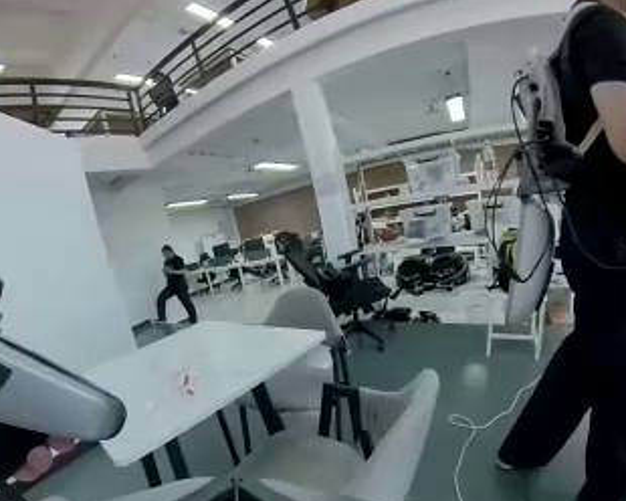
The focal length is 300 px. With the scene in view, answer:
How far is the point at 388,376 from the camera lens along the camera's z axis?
1.366 meters

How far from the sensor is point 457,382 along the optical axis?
1.267 m

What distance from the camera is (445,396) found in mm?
1181

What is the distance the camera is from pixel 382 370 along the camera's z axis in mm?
1429

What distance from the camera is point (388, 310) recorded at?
2.123m

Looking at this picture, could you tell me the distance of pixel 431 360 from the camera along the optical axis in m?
1.468

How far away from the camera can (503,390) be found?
3.841 ft

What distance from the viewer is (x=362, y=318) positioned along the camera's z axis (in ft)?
6.862
